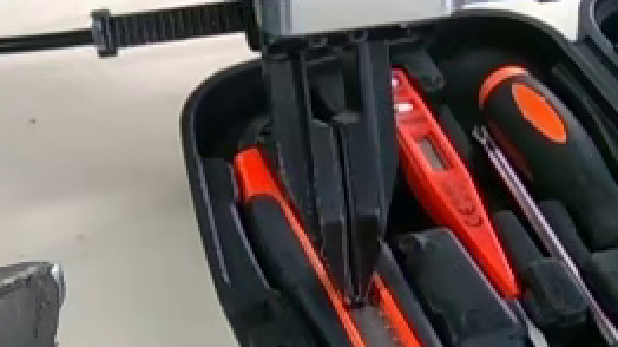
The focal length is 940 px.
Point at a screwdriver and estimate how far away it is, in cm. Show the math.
Position in the image: (531, 123)
Edge pixels: (530, 185), (590, 139)
Size in the image = √((590 - 530)² + (185 - 139)²) = 76 px
True size ≈ 2.2 cm
Depth = focal length × true size / size in the image = 940 × 2.2 / 76 = 27.2 cm
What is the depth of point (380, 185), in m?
0.239
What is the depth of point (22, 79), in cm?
35.4
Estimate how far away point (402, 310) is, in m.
0.253
